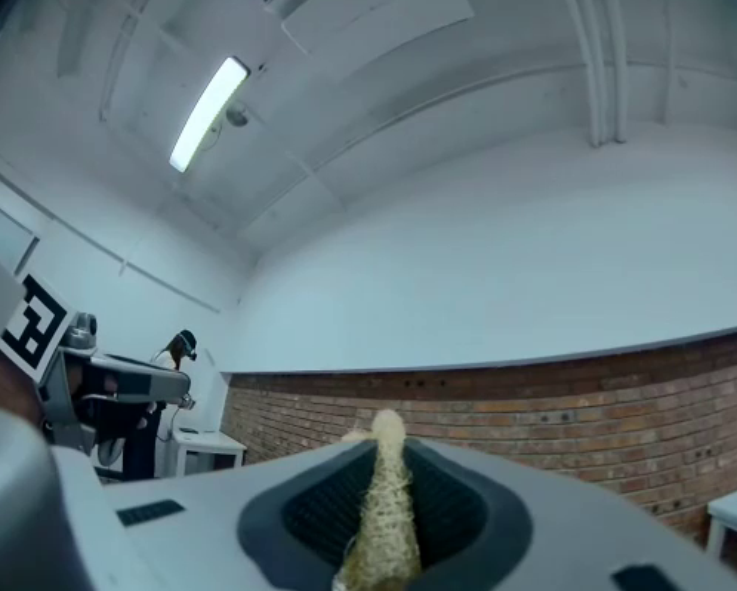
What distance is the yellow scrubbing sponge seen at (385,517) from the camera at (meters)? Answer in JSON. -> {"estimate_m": 0.072}
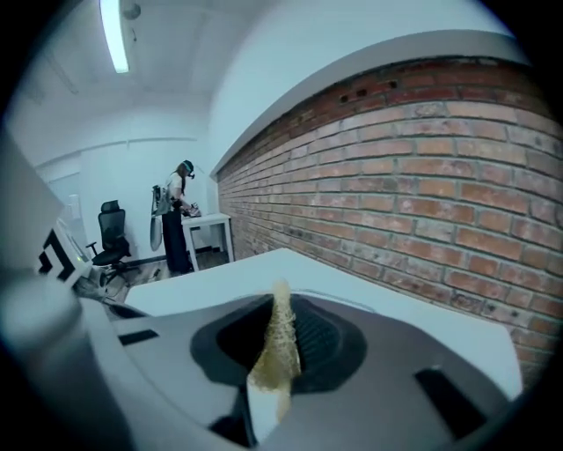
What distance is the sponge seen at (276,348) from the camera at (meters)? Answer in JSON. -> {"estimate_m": 0.082}
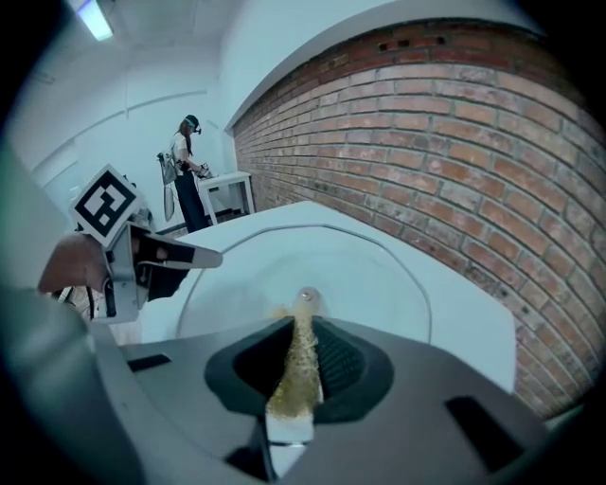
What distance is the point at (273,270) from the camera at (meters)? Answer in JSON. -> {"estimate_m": 0.280}
